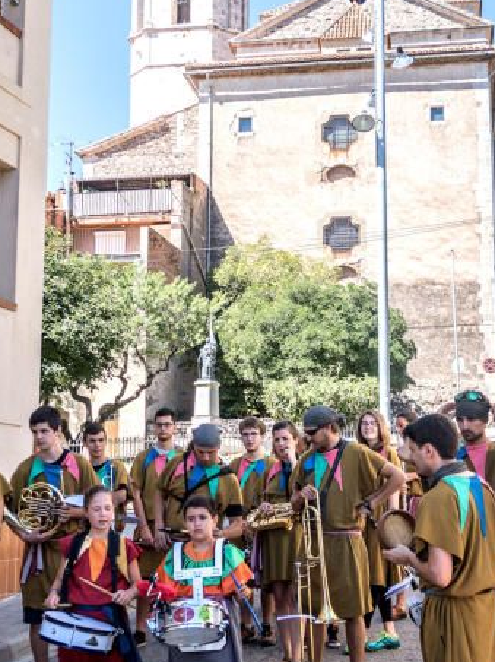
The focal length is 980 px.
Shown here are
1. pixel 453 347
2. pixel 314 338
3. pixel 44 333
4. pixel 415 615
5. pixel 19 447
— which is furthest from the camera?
pixel 453 347

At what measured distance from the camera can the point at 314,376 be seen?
36367mm

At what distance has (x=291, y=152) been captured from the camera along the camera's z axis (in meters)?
48.4

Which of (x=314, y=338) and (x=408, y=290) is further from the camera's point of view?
(x=408, y=290)

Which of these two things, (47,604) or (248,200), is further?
(248,200)

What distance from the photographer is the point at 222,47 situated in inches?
2358

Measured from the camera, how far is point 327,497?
683 centimetres

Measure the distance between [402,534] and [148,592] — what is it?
1655mm

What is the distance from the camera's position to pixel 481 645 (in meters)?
4.54

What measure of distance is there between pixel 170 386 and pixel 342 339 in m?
7.56

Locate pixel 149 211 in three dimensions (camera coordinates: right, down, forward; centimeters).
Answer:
(-453, -555, 4526)

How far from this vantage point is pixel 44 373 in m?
29.8

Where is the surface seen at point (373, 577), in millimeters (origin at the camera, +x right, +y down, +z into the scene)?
(1039, 2040, 8135)

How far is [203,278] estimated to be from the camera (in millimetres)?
47486

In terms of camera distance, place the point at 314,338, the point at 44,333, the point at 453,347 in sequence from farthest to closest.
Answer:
the point at 453,347 → the point at 314,338 → the point at 44,333

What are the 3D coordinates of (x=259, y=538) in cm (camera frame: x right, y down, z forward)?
(10, 168, 797)

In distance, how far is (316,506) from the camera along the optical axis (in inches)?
266

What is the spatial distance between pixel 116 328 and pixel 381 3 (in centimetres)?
1502

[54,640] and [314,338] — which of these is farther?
[314,338]

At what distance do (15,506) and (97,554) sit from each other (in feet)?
5.31

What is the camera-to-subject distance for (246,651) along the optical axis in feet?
27.9

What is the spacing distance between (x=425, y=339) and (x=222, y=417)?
12671 mm

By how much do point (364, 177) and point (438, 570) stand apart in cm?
4406
